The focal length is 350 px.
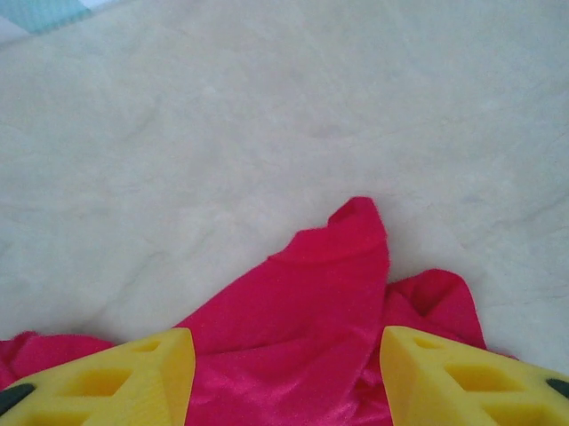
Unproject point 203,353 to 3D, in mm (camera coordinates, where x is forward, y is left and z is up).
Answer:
(281, 62, -113)

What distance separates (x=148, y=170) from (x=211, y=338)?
0.557 ft

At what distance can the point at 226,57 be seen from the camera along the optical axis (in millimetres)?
320

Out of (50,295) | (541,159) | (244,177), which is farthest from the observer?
(50,295)

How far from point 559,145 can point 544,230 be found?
0.059 meters

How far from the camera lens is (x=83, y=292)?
13.89 inches

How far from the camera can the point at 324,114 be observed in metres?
0.288

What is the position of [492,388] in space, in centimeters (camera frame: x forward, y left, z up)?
(6.9, -4.2, -3.5)

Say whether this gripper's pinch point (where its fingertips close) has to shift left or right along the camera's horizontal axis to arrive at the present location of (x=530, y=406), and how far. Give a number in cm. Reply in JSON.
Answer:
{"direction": "right", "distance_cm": 4.0}

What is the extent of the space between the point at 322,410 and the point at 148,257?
0.662 ft

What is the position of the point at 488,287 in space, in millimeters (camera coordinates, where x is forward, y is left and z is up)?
(243, -146, -51)

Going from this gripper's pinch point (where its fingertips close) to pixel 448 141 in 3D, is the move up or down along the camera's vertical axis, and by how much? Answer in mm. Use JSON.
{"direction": "up", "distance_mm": 89}

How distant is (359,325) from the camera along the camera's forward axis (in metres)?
0.248

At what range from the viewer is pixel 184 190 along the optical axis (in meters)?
0.324

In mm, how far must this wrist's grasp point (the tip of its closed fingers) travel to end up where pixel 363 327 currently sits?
171

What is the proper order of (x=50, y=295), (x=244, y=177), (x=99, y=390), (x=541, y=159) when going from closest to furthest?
1. (x=99, y=390)
2. (x=541, y=159)
3. (x=244, y=177)
4. (x=50, y=295)

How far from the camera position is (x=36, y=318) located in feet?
1.213

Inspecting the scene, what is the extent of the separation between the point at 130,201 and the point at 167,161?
55 millimetres

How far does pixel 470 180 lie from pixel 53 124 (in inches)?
16.39

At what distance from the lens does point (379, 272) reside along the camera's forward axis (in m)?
0.249

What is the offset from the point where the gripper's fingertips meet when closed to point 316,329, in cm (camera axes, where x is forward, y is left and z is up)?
(16.6, -2.5, -5.1)

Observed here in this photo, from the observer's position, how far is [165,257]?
1.067 ft

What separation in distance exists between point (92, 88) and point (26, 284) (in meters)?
0.225

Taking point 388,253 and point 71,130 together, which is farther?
point 71,130

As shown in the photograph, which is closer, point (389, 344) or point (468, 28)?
point (389, 344)

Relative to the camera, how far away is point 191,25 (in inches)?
13.19

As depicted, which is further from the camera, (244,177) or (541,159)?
(244,177)
